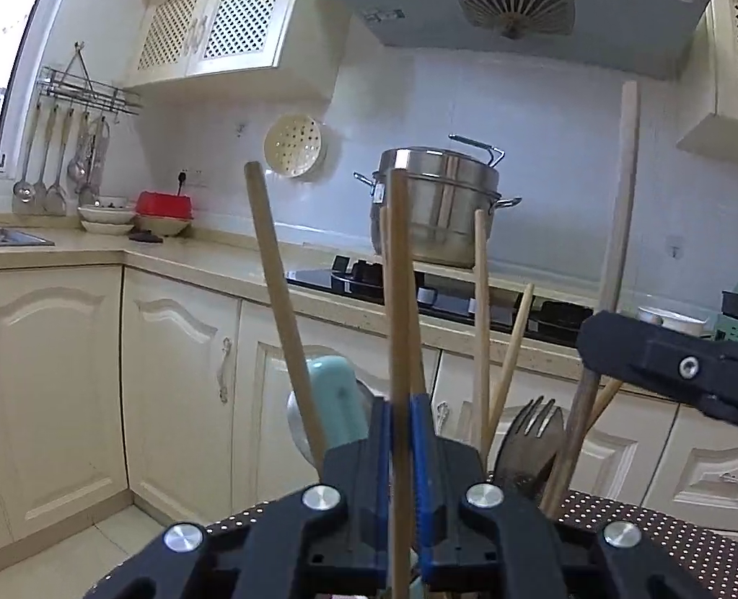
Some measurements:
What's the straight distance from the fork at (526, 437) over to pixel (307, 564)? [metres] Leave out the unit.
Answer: 0.118
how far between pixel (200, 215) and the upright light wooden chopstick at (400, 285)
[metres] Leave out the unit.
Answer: 1.615
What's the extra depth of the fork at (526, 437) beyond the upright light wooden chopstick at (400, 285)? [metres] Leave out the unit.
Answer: 0.035
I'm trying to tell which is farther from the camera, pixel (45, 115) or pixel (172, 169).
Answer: pixel (172, 169)
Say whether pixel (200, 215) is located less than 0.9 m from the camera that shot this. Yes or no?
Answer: no
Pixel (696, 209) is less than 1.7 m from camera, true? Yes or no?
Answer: yes
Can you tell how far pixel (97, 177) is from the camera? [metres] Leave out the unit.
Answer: 1.393
